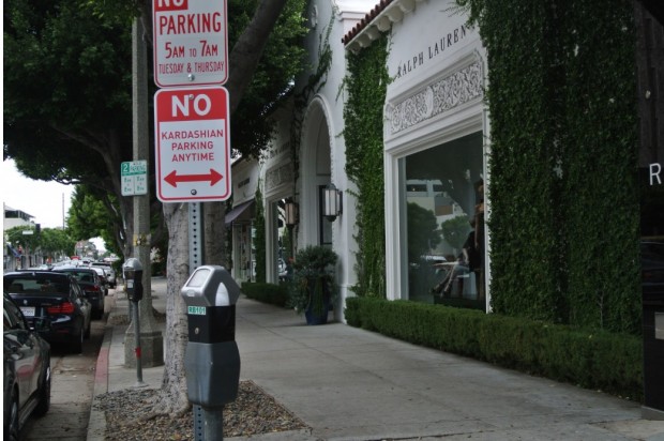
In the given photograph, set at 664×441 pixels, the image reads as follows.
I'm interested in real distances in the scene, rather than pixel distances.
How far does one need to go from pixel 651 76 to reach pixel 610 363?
2835mm

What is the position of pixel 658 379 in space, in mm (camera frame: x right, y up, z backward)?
(2754, -1343, -6301)

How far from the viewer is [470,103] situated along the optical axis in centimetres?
1086

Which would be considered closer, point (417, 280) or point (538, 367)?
point (538, 367)

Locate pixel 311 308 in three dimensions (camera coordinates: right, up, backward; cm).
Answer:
(-45, -192, -1622)

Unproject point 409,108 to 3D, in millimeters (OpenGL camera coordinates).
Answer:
(1372, 1977, -13180)

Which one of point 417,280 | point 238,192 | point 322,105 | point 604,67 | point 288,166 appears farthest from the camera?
point 238,192

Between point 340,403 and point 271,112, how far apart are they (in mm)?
13103

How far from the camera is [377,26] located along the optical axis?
1415 cm

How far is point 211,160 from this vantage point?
450cm

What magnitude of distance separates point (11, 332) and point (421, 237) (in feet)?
26.8

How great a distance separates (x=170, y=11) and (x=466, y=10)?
22.2ft

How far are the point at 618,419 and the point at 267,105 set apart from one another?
13.8m

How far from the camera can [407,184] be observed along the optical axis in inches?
545

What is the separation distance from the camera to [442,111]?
39.1 ft

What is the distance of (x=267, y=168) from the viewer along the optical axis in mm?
24266

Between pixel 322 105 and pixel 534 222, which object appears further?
pixel 322 105

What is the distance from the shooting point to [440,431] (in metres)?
6.40

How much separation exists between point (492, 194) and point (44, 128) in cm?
1243

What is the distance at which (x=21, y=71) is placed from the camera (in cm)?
1499

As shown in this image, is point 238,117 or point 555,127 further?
point 238,117

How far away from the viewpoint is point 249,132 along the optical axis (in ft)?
64.2

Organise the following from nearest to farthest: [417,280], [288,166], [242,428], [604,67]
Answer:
[242,428] < [604,67] < [417,280] < [288,166]
